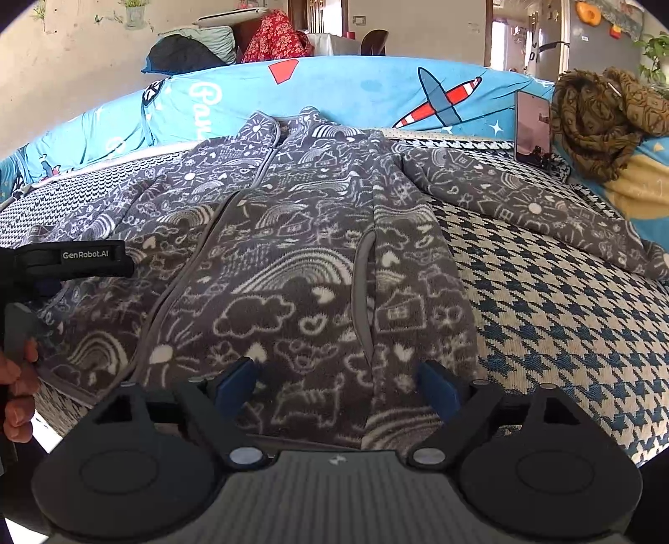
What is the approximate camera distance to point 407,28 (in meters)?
2.704

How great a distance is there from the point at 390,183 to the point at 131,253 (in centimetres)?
25.4

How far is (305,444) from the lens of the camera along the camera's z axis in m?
0.128

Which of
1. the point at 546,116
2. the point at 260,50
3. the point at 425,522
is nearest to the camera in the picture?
the point at 425,522

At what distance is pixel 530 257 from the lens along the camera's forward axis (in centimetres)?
22.8

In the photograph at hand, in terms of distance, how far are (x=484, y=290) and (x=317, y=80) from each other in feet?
1.691

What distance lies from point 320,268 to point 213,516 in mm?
165

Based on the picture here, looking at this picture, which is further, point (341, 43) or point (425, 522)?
point (341, 43)

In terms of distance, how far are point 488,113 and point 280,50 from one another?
1.192 metres

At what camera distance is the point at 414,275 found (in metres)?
0.190

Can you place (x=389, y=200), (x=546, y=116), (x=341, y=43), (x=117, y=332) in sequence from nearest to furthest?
(x=117, y=332)
(x=389, y=200)
(x=546, y=116)
(x=341, y=43)

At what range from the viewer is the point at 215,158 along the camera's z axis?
431mm

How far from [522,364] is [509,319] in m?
0.034

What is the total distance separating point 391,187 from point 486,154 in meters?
0.305

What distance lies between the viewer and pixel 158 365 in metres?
0.160

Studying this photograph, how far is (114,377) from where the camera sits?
149 millimetres

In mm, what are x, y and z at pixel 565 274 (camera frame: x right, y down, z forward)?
(189, -13, 207)

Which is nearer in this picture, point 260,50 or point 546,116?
point 546,116

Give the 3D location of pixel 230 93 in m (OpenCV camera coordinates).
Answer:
(-0.217, -0.402, 0.518)

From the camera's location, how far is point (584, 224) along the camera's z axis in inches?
9.49

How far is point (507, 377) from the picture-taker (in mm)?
151

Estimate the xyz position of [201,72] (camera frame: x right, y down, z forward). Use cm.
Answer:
(-29.8, -48.1, 51.6)
